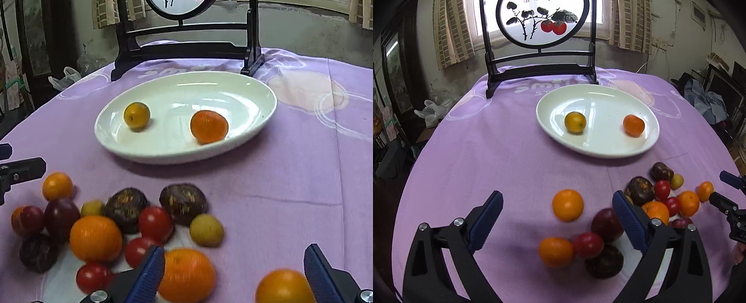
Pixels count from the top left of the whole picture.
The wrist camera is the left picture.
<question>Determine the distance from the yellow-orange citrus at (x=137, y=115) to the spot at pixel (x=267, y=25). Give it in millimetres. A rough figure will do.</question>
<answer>around 922mm</answer>
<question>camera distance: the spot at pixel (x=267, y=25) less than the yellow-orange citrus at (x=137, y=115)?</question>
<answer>no</answer>
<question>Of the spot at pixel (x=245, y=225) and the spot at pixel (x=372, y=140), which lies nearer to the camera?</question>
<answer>the spot at pixel (x=245, y=225)</answer>
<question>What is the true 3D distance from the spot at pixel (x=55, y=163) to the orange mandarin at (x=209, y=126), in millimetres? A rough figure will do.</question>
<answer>around 237mm</answer>
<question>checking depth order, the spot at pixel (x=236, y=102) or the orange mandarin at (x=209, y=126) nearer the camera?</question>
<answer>the orange mandarin at (x=209, y=126)</answer>
